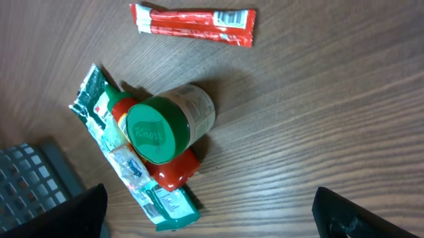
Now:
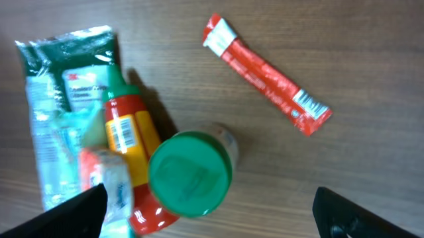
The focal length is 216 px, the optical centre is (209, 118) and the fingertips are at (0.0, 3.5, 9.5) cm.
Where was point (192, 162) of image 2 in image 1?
[144, 121]
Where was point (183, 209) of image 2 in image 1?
[162, 158]
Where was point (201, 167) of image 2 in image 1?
[150, 122]
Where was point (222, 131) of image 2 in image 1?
[182, 88]
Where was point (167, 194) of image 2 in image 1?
[149, 152]
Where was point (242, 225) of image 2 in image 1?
[255, 156]
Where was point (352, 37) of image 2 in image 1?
out of view
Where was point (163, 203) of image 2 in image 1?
[151, 160]
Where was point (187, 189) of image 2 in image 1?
[155, 142]
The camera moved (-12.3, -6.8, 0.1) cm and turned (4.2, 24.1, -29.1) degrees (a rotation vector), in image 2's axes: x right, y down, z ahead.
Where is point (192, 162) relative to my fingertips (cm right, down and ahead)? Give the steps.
Match in image 1: (144, 121)
Lens distortion: small
With the camera's turn undone = (144, 121) rotated by (-4.2, -24.1, 29.1) degrees = (32, 72)
Shift in x = 32 - 192 = -160 px
Pixels from centre = 32 - 209 = -177 px
Depth = (focal length × move right - pixels from centre × move ahead) / shift = (216 × (-12.3) - (-177) × 0.1) / (-160) = (-2656.8 - (-17.7)) / (-160) = -2639.1 / (-160) = 16.5 cm
Right of the camera = (x - centre x) × depth / focal length = (192 - 209) × 16.5 / 216 = -1.3 cm
Down from the camera = (y - centre y) × depth / focal length = (162 - 118) × 16.5 / 216 = 3.4 cm
From the fingertips = (right, down, depth) - fingertips = (-1.3, 3.4, 16.5) - (0.0, 3.5, 9.5) = (-1.3, -0.1, 7.0) cm
If I closed now, would that point be between the fingertips? no
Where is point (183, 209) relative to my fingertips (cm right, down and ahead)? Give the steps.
Match in image 1: (162, 158)
Lens distortion: small
With the camera's turn undone = (162, 158) rotated by (-4.2, -24.1, 29.1) degrees = (29, 124)
Shift in x = 29 - 183 = -154 px
Pixels from centre = 29 - 209 = -180 px
Depth = (focal length × move right - pixels from centre × move ahead) / shift = (216 × (-12.3) - (-180) × 0.1) / (-154) = (-2656.8 - (-18)) / (-154) = -2638.8 / (-154) = 17.1 cm
Right of the camera = (x - centre x) × depth / focal length = (183 - 209) × 17.1 / 216 = -2.1 cm
Down from the camera = (y - centre y) × depth / focal length = (209 - 118) × 17.1 / 216 = 7.2 cm
From the fingertips = (right, down, depth) - fingertips = (-2.1, 7.2, 17.1) - (0.0, 3.5, 9.5) = (-2.1, 3.7, 7.6) cm
If I closed now, would that point be between the fingertips? no
